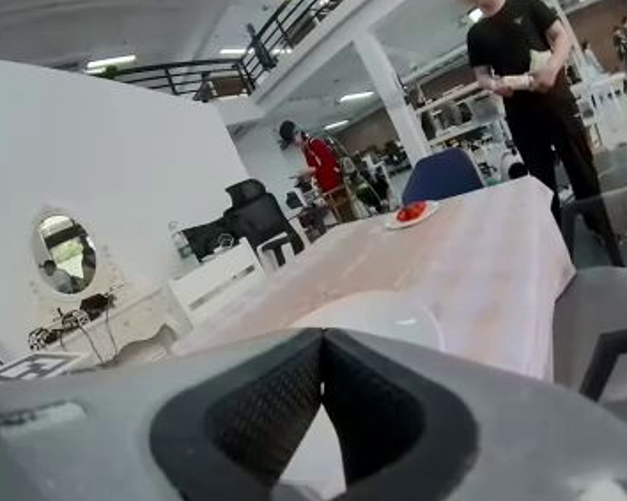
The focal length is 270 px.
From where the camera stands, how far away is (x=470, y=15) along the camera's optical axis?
2632 mm

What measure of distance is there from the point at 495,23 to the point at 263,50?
13.284ft

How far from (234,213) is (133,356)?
1.11 metres

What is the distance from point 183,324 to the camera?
5.469 ft

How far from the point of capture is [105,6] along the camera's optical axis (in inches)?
110.53

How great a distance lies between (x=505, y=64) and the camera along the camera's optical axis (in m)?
0.90

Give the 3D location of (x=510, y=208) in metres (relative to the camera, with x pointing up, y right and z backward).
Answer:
(0.068, 0.381, -0.441)

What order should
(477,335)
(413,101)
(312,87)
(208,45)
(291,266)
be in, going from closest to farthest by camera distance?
(477,335), (291,266), (413,101), (312,87), (208,45)

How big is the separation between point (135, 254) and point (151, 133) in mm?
994

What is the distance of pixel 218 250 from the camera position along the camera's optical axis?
68.63 inches

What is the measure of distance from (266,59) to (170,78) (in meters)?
1.61

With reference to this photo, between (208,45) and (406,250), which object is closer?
(406,250)

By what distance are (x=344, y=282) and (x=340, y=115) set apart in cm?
564.7

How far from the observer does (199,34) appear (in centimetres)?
417.2

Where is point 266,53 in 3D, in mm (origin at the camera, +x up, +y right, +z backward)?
(3243, -829, -3682)

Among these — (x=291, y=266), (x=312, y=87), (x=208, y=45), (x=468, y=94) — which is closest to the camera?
(x=291, y=266)

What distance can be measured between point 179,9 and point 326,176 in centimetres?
521.4

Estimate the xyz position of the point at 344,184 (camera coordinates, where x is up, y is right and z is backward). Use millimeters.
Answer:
(538, 257, -2159)

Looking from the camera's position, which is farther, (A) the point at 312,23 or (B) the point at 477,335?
(A) the point at 312,23

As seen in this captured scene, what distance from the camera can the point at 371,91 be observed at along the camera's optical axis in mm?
4668

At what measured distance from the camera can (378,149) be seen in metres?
5.53

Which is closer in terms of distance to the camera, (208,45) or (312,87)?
(312,87)

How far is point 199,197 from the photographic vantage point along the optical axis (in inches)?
85.15
